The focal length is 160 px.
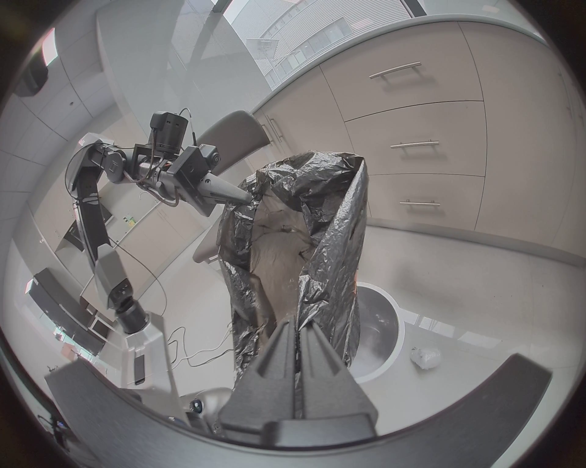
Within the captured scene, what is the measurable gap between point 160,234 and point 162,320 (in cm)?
133.2

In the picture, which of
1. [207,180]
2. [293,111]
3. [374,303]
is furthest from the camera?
[293,111]

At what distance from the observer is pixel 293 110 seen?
1.826 ft

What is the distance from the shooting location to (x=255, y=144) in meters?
0.606

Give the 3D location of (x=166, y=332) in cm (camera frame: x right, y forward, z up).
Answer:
(-96.3, 87.2, -75.4)

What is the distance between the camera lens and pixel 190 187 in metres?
0.168

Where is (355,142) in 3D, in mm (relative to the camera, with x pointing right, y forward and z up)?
(228, 507, 333)

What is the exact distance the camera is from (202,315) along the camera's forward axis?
879 millimetres

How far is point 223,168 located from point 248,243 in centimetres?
61.5

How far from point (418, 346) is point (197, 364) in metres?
0.992

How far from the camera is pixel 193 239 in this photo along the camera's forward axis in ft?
7.175

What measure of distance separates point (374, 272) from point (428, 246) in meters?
0.277

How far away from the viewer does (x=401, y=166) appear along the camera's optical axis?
45.6 cm

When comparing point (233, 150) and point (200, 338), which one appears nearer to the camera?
point (233, 150)

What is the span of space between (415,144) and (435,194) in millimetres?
196

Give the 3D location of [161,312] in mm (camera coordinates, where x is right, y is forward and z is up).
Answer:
(-1223, 1105, -738)

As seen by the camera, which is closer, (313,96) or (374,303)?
(374,303)

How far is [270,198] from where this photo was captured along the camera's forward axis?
0.582 feet

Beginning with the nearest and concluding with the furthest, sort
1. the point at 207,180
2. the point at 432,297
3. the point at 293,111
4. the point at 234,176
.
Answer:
the point at 207,180 → the point at 432,297 → the point at 293,111 → the point at 234,176

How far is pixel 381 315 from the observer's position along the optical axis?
364 mm

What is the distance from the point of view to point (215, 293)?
100.6 cm

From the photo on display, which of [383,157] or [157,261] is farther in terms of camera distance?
[157,261]

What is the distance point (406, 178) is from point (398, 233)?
1.063 ft
